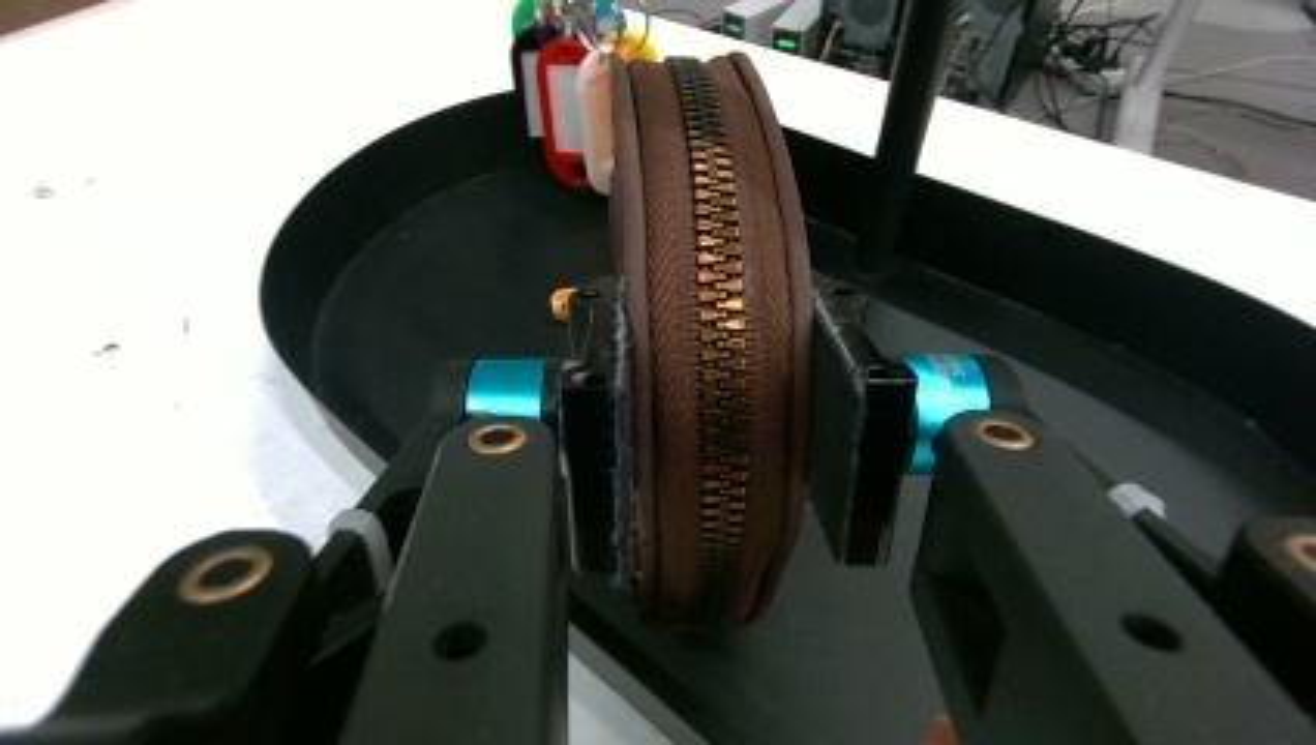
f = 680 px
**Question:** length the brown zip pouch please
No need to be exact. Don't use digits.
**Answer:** Nine centimetres

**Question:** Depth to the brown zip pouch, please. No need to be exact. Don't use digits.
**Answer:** Nine centimetres

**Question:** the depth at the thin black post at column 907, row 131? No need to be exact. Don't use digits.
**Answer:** Seventeen centimetres

